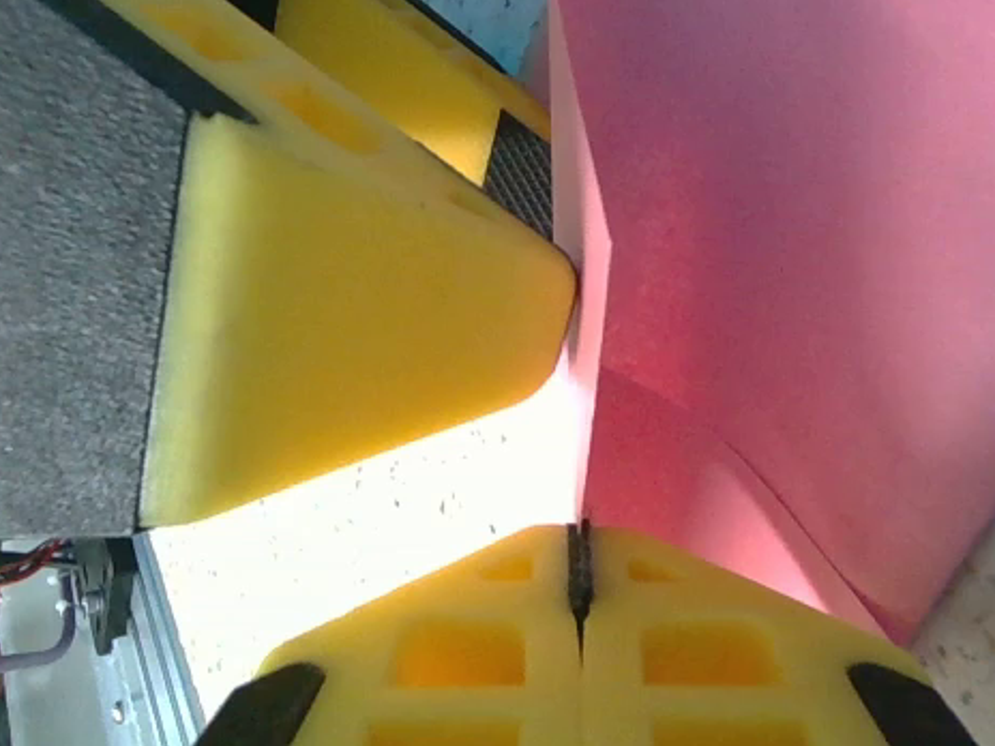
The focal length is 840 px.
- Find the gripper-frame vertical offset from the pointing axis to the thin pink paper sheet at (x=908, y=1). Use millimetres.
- 58 millimetres up
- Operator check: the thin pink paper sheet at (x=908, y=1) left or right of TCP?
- right
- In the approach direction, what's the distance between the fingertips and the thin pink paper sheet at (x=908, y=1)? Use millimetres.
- 24 millimetres
